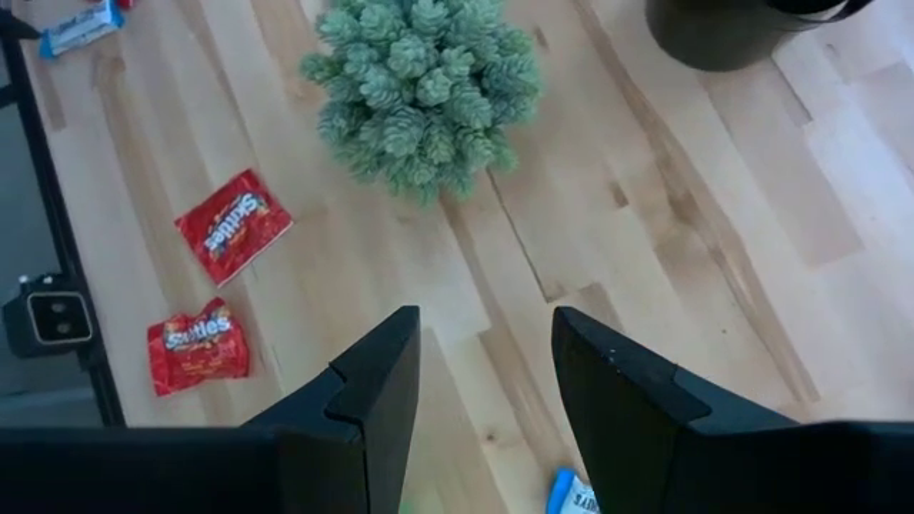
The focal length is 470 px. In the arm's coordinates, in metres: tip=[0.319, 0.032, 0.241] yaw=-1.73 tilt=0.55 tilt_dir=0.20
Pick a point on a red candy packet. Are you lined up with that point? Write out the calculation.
Red candy packet: at (197, 347)
Spot straight below the gripper: (539, 326)
Error right in the image ≈ -0.269 m
Error up in the image ≈ -0.019 m
Image right, in the arm's axes = (cos(yaw), sin(yaw)) = (cos(-1.73), sin(-1.73)) = (-0.159, -0.987)
Image up, in the arm's axes = (-sin(yaw), cos(yaw)) = (0.987, -0.159)
Move = error right * image right + error up * image up = -0.269 * (-0.159, -0.987) + (-0.019) * (0.987, -0.159) = (0.024, 0.269) m
Target = tip + move = (0.319, 0.032) + (0.024, 0.269) = (0.343, 0.301) m
Length of the move = sqrt(0.024^2 + 0.269^2) = 0.270 m
Lined up (within 0.02 m)? 0.270 >= 0.02, so no
